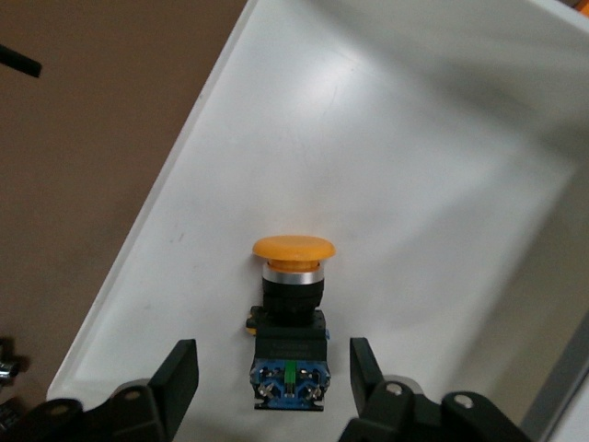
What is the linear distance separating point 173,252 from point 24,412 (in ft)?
1.356

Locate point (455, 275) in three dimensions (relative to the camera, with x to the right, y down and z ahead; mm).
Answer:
(85, 29, 190)

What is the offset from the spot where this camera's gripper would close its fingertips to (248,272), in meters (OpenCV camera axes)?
(-0.015, -0.033, 0.027)

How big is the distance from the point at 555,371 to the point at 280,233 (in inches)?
5.06

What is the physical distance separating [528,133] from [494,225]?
50 millimetres

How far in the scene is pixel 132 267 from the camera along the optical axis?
190 mm

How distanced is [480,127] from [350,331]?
0.418ft

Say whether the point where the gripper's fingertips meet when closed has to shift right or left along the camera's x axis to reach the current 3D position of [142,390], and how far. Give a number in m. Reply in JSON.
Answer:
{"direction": "left", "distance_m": 0.038}

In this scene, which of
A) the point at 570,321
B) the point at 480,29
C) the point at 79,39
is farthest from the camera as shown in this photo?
the point at 79,39

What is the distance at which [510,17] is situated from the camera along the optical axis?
0.134 metres

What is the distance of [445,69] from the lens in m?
0.180

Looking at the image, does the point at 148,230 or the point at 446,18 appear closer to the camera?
the point at 446,18

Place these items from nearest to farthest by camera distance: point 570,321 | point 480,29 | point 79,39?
1. point 480,29
2. point 570,321
3. point 79,39

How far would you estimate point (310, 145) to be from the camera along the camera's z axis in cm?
18.6

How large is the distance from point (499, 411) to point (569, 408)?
41mm

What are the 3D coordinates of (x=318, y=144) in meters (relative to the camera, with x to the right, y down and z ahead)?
(0.012, -0.041, 0.186)

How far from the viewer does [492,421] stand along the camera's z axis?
0.094 meters

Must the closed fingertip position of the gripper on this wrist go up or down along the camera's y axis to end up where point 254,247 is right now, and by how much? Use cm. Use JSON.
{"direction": "up", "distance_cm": 4.8}

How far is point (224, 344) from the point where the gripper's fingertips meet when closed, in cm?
4.2

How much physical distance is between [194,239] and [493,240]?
159 mm

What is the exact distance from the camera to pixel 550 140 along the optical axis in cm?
18.2

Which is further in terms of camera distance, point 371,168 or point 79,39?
point 79,39

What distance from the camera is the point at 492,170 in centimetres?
18.5

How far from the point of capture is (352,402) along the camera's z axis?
19.6cm

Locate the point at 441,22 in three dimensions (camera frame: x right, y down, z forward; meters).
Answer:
(0.064, -0.089, 0.156)

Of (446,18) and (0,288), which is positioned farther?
(0,288)

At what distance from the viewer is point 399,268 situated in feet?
0.625
